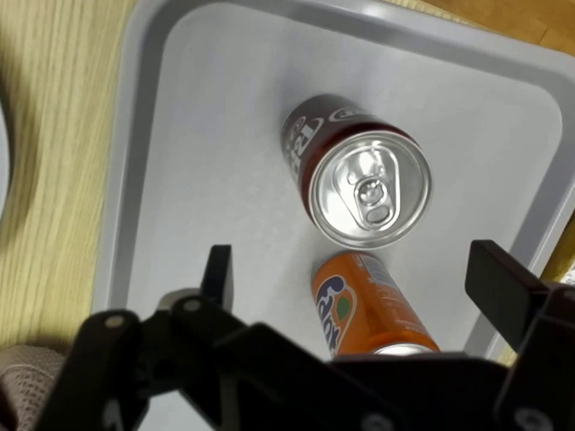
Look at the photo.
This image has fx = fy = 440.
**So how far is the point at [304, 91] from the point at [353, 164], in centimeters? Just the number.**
10.6

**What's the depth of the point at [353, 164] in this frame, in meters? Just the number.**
0.183

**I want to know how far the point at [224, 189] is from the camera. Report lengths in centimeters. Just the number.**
28.8

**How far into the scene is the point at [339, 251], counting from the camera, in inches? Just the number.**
12.4

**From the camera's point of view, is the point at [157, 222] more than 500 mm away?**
Nope.

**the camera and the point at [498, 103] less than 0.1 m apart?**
Nope.

